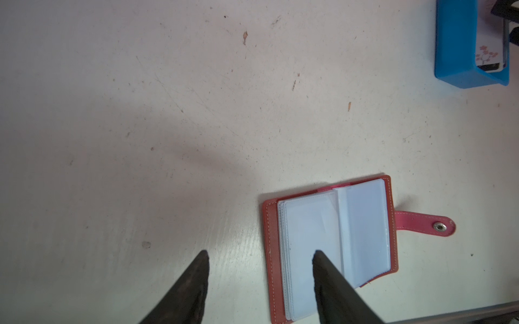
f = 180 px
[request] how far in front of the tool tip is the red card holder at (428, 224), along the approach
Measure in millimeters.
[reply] 79 mm.
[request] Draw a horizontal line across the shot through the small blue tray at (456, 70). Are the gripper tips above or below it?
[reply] In the shot, the gripper tips are below the small blue tray at (456, 70).
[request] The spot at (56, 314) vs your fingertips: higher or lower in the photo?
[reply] In the photo, the spot at (56, 314) appears lower than the fingertips.
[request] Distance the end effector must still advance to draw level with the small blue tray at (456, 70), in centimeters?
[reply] 18.4 cm more.
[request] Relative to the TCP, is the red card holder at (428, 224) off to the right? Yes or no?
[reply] yes
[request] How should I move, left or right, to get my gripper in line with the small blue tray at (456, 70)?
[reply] Pretty sure it's right.
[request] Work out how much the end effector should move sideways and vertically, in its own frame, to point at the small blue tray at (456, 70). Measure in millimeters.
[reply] To line the gripper up with the small blue tray at (456, 70) in its own frame, it should move 247 mm to the right and 80 mm up.
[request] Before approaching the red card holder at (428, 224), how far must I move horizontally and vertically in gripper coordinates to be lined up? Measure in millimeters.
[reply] You'd move 178 mm to the right and 56 mm down.
